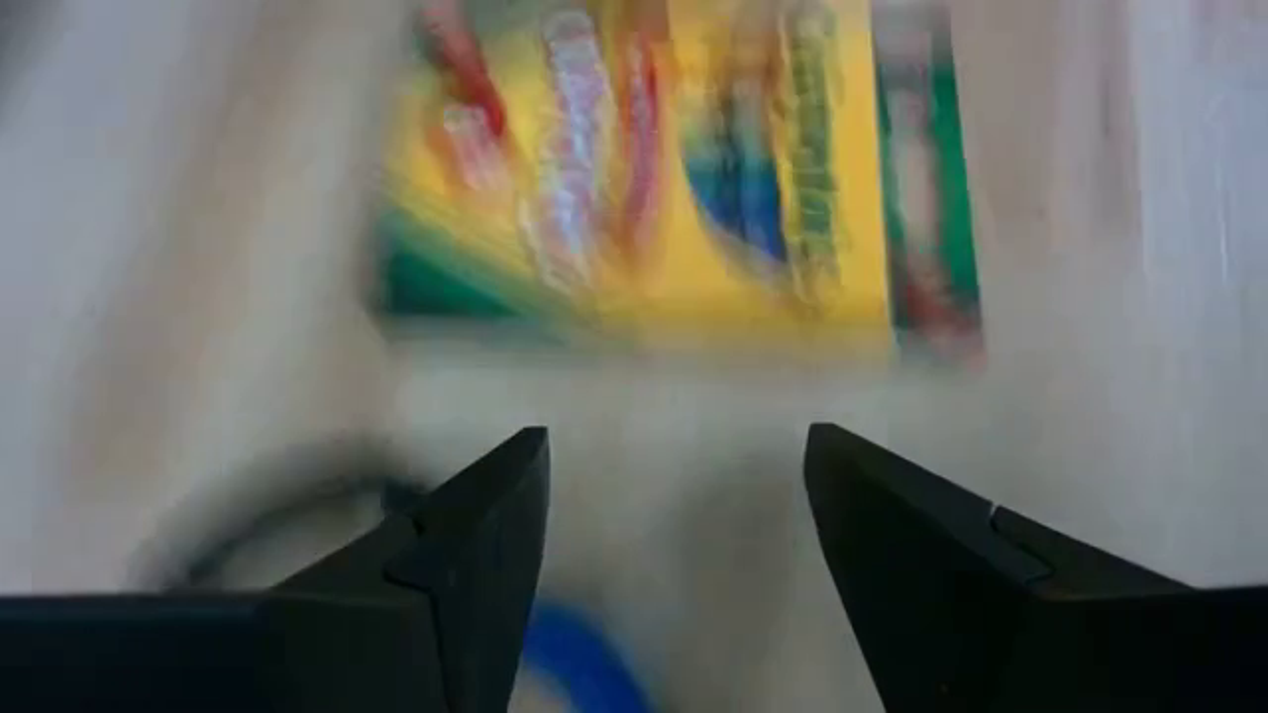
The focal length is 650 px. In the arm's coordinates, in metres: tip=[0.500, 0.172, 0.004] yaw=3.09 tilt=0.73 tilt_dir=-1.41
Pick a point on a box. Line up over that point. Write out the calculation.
Box: pixel (674, 169)
Going straight down, the gripper lands at: (698, 473)
Gap right in the image: about -0.002 m
Gap up in the image: about 0.058 m
Image right, in the arm's axes = (cos(yaw), sin(yaw)) = (cos(3.09), sin(3.09)) = (-0.999, 0.052)
Image up, in the arm's axes = (-sin(yaw), cos(yaw)) = (-0.052, -0.999)
Move = gap right * image right + gap up * image up = -0.002 * (-0.999, 0.052) + 0.058 * (-0.052, -0.999) = (-0.001, -0.058) m
Target = tip + move = (0.500, 0.172) + (-0.001, -0.058) = (0.499, 0.114) m
Length of the move = sqrt((-0.001)^2 + (-0.058)^2) = 0.058 m
Lined up before moving (within 0.02 m)? 0.058 >= 0.02, so no
